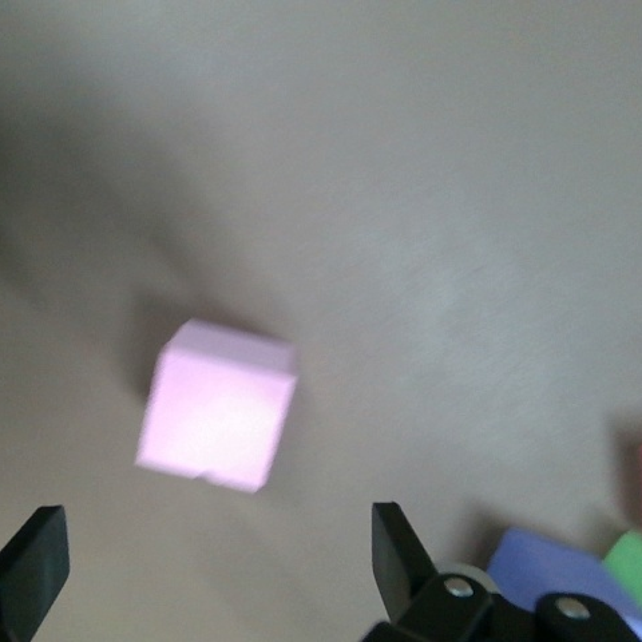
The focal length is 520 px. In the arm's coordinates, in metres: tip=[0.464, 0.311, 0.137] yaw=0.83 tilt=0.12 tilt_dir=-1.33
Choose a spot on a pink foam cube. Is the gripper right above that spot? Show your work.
Pink foam cube: pixel (217, 421)
Where the gripper would land: (241, 411)
Offset right in the picture ≈ -0.012 m
Offset up in the picture ≈ -0.006 m
Picture right, in the arm's axes = (cos(yaw), sin(yaw)) = (cos(0.83), sin(0.83)) = (0.675, 0.738)
Picture up, in the arm's axes = (-sin(yaw), cos(yaw)) = (-0.738, 0.675)
Move = offset right × picture right + offset up × picture up = -0.012 × (0.675, 0.738) + (-0.006) × (-0.738, 0.675) = (-0.004, -0.013) m
Target = tip + move = (0.464, 0.311) + (-0.004, -0.013) = (0.460, 0.298) m
Length of the move = √((-0.004)² + (-0.013)²) = 0.014 m
Lined up (within 0.02 m)? 0.014 < 0.02, so yes
